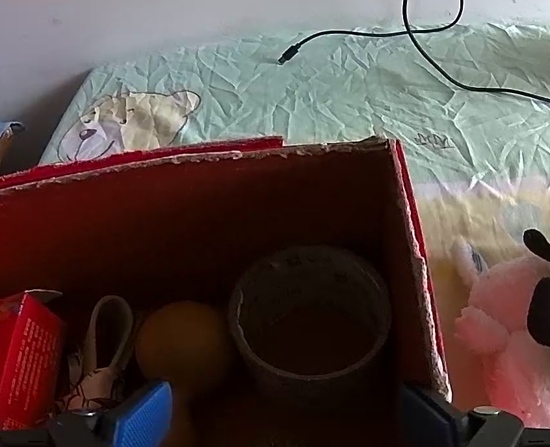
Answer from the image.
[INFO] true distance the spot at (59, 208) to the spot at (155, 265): 6.8 centimetres
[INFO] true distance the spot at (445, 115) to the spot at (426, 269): 31.0 centimetres
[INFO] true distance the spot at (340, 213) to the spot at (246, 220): 4.9 centimetres
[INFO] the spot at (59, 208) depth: 24.6 centimetres
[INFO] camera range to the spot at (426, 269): 16.4 centimetres
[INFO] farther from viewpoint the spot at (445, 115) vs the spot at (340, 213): the spot at (445, 115)
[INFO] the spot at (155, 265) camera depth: 28.2 centimetres
